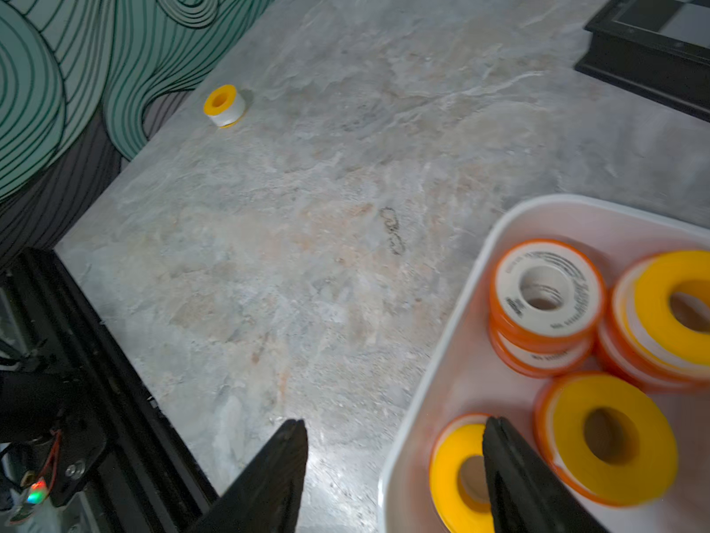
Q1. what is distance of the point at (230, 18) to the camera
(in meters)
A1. The depth of the point at (230, 18) is 0.589 meters.

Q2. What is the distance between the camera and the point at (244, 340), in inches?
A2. The point at (244, 340) has a depth from the camera of 12.8 inches.

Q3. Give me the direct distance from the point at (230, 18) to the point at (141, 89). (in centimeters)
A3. The 3D distance between the point at (230, 18) and the point at (141, 89) comes to 20.1 centimeters.

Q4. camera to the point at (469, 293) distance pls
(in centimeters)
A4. The point at (469, 293) is at a depth of 19.0 centimeters.

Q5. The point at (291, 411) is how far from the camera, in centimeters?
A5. Measured from the camera, the point at (291, 411) is 27.8 centimeters away.

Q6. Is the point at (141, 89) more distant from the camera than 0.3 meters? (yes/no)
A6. yes

